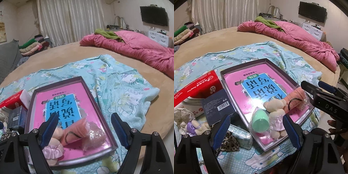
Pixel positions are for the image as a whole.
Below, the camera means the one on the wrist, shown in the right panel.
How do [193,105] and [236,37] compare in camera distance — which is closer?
[193,105]

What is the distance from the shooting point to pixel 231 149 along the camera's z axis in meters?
0.14

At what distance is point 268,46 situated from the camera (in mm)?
575

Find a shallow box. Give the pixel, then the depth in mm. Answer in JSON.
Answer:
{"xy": [265, 60], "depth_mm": 381}

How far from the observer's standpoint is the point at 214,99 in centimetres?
17.1

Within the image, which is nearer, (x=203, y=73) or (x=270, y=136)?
(x=270, y=136)

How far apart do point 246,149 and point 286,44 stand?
805 millimetres

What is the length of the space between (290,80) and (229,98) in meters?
0.23

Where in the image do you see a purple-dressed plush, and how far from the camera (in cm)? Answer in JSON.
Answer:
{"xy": [193, 127], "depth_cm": 13.8}

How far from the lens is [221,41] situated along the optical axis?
623 mm

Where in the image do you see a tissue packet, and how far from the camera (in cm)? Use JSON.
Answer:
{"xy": [242, 135], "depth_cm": 14.1}

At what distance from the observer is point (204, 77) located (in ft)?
0.63

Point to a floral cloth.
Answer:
(181, 116)

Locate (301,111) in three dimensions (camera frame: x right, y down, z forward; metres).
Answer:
(0.137, 0.077, 0.239)

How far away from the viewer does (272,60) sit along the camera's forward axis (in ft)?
1.39

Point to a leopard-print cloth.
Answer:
[228, 144]

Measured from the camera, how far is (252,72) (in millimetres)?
334

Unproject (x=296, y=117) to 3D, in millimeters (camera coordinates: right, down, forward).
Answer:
(111, 91, 223)

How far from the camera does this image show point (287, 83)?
0.32 m

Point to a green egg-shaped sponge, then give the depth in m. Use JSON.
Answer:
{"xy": [260, 121], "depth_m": 0.162}

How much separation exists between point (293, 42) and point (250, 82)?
0.61 metres

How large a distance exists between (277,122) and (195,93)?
0.719 ft

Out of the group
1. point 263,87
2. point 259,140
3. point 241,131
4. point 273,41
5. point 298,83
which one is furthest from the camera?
point 273,41
